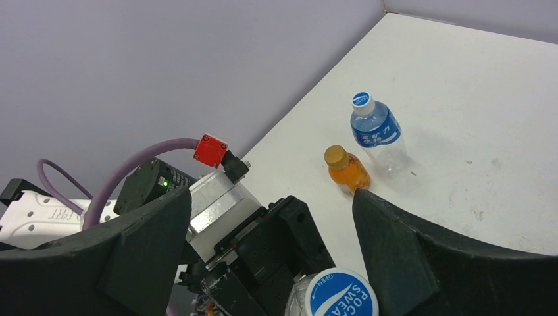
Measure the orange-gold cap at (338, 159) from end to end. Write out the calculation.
Actual size: about 4.5 cm
Edges: (327, 148), (345, 166)
Apparent size = sqrt((345 - 327)^2 + (166 - 148)^2) = 25 px
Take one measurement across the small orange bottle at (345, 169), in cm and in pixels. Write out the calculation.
Actual size: about 6.1 cm
Edges: (331, 179), (359, 160)
Apparent size = sqrt((359 - 331)^2 + (179 - 160)^2) = 34 px
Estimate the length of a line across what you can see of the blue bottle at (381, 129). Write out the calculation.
Actual size: about 7.2 cm
Edges: (358, 143), (396, 121)
Apparent size = sqrt((396 - 358)^2 + (143 - 121)^2) = 44 px
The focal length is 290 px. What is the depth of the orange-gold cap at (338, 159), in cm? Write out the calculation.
Depth = focal length * actual size / apparent size = 290 * 4.5 / 25 = 52.2 cm
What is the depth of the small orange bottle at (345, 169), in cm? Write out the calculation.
Depth = focal length * actual size / apparent size = 290 * 6.1 / 34 = 52.0 cm
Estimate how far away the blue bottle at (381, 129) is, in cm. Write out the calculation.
Depth = focal length * actual size / apparent size = 290 * 7.2 / 44 = 47.5 cm
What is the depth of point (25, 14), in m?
0.47
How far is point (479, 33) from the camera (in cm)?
62.0
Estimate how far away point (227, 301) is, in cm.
18.8
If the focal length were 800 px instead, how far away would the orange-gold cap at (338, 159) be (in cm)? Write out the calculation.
Depth = focal length * actual size / apparent size = 800 * 4.5 / 25 = 144.0 cm
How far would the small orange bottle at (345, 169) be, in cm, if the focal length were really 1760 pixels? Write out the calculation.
Depth = focal length * actual size / apparent size = 1760 * 6.1 / 34 = 315.8 cm
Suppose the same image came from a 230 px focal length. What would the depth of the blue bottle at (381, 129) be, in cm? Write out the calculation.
Depth = focal length * actual size / apparent size = 230 * 7.2 / 44 = 37.6 cm
